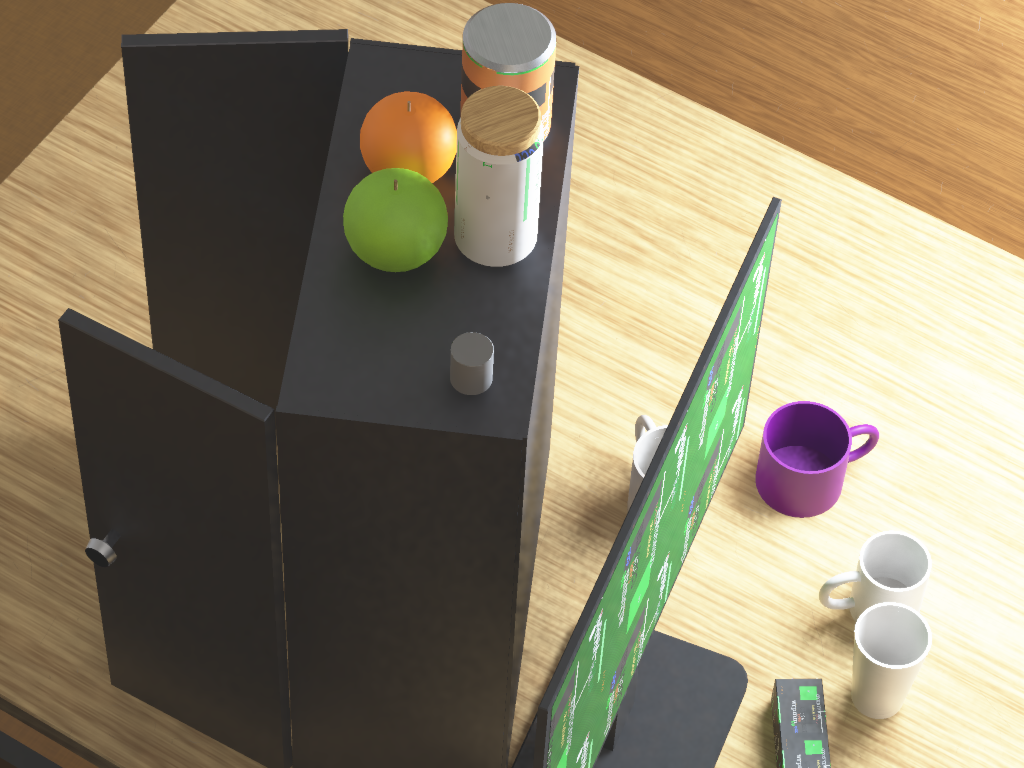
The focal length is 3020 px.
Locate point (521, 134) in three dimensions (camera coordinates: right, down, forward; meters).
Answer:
(0.007, -0.187, 2.264)

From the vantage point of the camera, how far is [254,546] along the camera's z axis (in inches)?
96.12

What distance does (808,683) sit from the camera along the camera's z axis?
277.0cm

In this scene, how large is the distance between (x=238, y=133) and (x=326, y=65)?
0.114m

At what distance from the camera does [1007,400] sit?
118.76 inches

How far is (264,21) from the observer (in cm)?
328.3

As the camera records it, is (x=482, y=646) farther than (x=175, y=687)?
No

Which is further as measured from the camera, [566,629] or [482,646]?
[566,629]

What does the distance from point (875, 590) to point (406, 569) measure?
1.795 ft

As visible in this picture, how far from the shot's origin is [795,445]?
2970mm

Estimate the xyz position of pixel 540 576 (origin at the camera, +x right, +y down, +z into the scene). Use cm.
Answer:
(2.7, 18.3, 287.6)

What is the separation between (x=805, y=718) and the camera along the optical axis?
2.749 m

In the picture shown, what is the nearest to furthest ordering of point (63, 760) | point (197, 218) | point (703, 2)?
point (197, 218)
point (703, 2)
point (63, 760)

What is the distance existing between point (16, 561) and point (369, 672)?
0.452 metres

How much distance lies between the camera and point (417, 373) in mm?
2317

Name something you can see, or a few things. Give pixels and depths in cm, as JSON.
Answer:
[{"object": "mug", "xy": [883, 574], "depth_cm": 287.9}, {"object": "jar", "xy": [498, 176], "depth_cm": 228.4}]

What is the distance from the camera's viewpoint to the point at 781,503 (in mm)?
2915

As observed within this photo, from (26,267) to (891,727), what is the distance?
993mm
